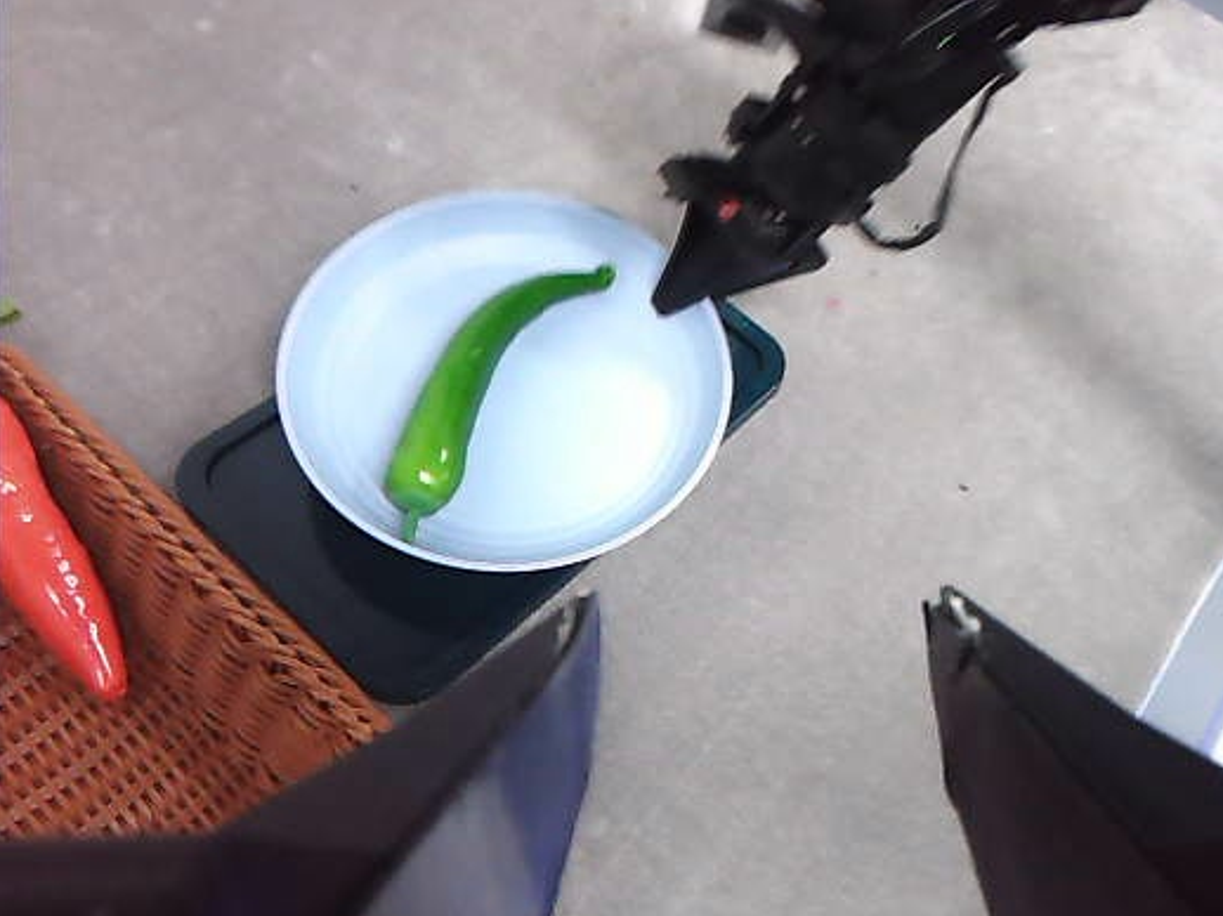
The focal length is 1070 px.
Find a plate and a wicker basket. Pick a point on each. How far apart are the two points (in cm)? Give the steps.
Plate: pixel (605, 407), depth ≈ 54.1 cm
Wicker basket: pixel (234, 709), depth ≈ 40.9 cm
Gap in the image plane ≈ 16.6 cm
Depth gap = 54.1 - 40.9 = 13.2 cm
Straight-line distance = √(gap in the image plane² + depth gap²) = √(16.6² + 13.2²) = 21.2 cm
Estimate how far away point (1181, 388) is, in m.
0.630
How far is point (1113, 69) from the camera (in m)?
0.795
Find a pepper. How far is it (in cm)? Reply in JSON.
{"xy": [428, 466], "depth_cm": 46.9}
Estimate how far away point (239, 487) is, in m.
0.483
